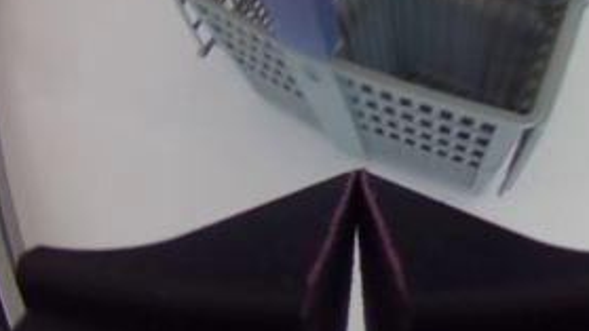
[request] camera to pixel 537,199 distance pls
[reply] 8.9 inches.
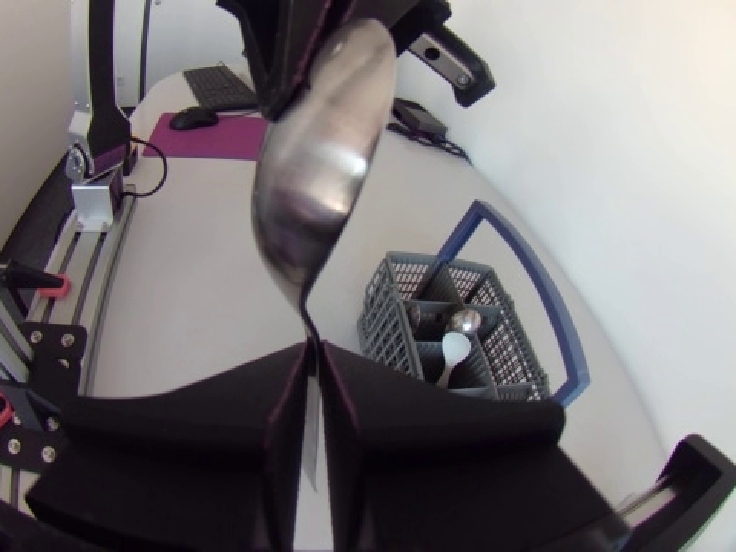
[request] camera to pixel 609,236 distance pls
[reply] 25.1 inches.
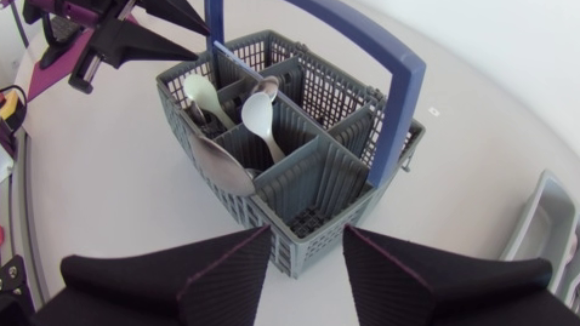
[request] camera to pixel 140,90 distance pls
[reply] 16.4 inches.
